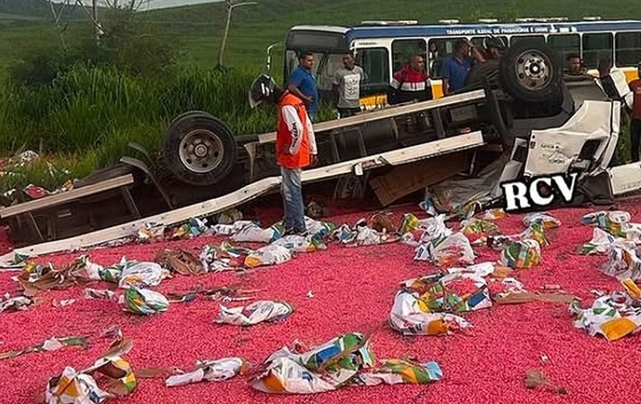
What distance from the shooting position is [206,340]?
5479 mm

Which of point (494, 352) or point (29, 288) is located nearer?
point (494, 352)

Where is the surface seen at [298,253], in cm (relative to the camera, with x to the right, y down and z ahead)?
(-18, 43, 805)

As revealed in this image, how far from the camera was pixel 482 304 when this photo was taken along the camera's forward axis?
5733 mm

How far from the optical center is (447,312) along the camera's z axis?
5627 millimetres

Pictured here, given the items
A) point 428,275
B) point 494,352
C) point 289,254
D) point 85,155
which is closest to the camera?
point 494,352

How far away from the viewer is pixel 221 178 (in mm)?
9609

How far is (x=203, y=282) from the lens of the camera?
280 inches

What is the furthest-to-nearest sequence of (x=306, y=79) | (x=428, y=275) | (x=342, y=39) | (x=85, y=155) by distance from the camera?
(x=342, y=39) → (x=85, y=155) → (x=306, y=79) → (x=428, y=275)

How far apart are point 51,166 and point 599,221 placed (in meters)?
7.65

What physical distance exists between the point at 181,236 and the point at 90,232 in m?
0.89

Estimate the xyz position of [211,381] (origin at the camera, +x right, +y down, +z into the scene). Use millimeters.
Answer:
(-531, 880, 4749)

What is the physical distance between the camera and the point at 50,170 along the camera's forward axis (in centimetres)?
1243

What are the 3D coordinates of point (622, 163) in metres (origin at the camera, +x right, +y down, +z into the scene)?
(3.89, -0.50, 12.06)

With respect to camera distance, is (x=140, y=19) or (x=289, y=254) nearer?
(x=289, y=254)

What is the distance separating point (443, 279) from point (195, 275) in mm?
2092

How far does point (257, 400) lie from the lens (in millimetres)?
4459

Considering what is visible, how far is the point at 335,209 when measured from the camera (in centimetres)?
1001

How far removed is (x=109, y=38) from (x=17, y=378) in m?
20.8

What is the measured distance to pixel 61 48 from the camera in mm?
25564

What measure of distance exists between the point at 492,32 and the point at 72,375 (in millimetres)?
14908

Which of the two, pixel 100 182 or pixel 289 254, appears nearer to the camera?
pixel 289 254

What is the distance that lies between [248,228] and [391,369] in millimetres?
4458
